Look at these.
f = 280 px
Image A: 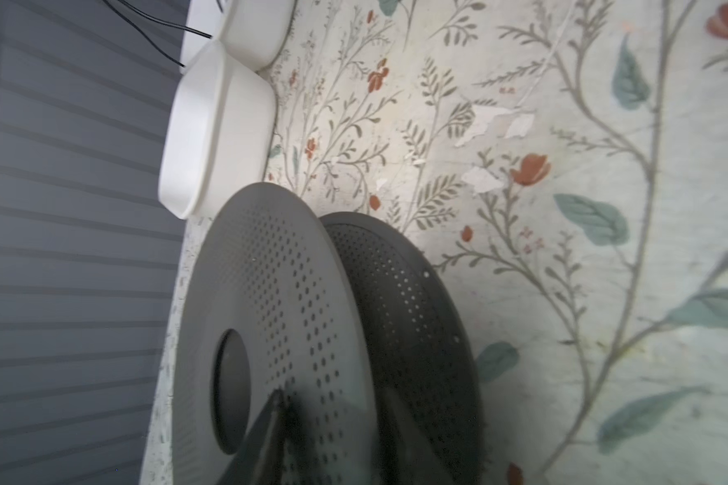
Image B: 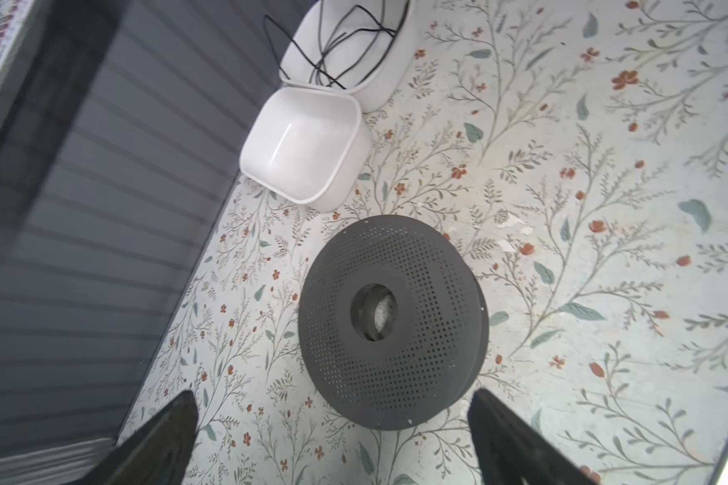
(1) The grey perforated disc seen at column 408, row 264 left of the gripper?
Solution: No.
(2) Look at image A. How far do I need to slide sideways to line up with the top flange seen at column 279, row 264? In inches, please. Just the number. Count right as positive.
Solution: -0.8
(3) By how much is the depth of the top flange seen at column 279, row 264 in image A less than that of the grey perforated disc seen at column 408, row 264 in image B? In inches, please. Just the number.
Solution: 6.4
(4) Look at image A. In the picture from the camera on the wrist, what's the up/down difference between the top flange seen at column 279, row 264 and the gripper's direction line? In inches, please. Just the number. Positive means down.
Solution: -1.2
